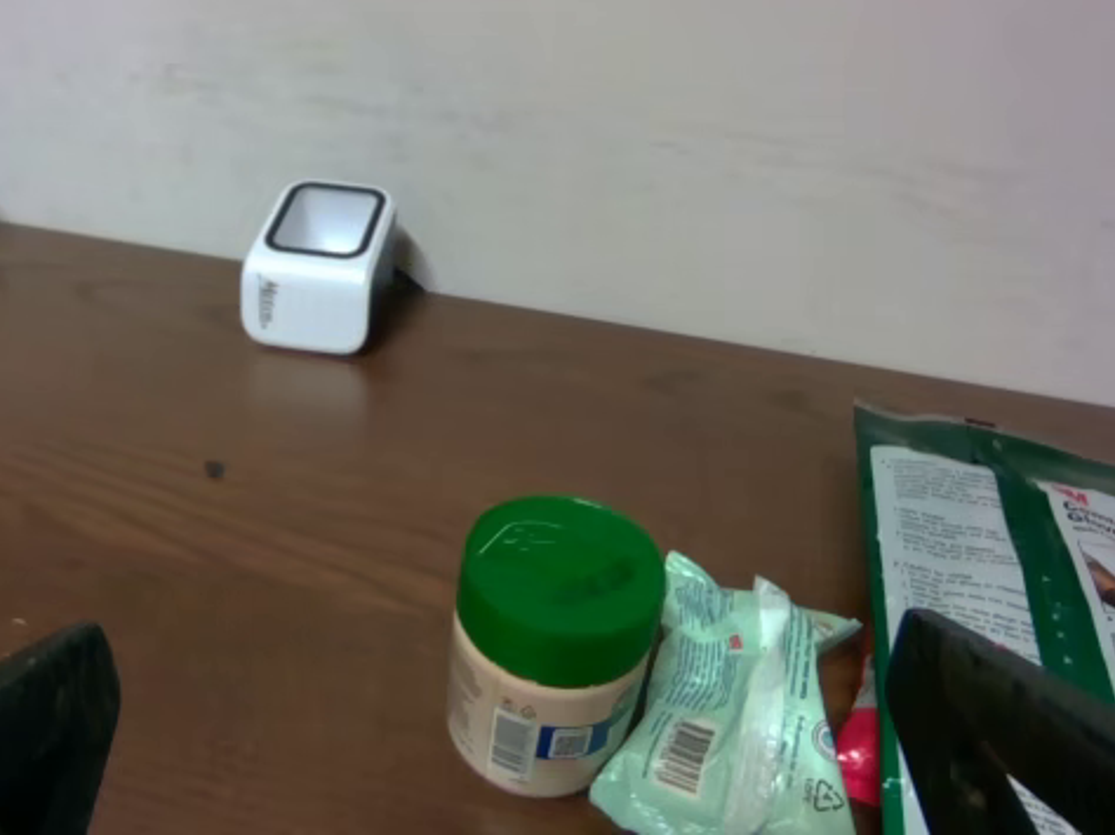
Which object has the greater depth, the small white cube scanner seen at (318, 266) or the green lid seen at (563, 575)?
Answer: The small white cube scanner
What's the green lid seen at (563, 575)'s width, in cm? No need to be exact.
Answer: Around 6 centimeters
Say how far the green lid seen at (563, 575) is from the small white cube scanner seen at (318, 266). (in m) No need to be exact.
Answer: Around 0.33 meters
